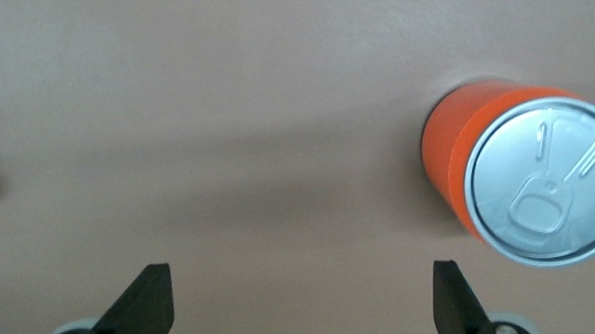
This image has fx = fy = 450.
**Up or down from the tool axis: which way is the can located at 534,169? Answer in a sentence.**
For pointing at the can located at 534,169, the required vertical shift in the tool frame is down.

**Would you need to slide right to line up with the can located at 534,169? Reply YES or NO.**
YES

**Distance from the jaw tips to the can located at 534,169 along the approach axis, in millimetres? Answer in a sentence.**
Depth-wise, along the approach, the can located at 534,169 lies in front of the fingers by 252mm.

